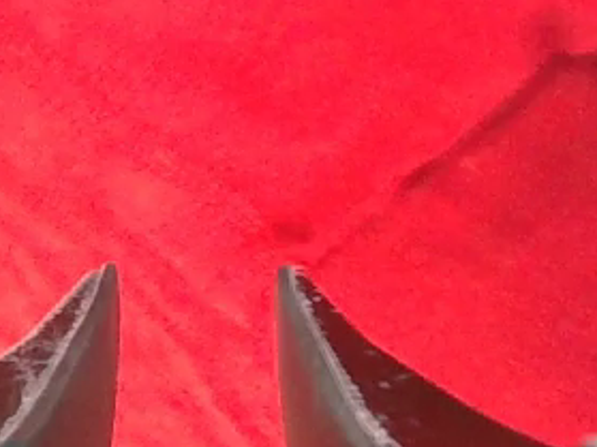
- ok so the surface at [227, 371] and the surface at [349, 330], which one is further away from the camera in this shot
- The surface at [227, 371].
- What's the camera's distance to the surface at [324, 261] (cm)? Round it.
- 20 cm.
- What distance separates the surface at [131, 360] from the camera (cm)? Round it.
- 21 cm.
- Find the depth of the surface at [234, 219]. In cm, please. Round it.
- 20 cm.
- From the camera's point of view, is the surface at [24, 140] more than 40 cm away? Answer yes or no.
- No.
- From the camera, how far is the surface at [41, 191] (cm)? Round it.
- 21 cm.
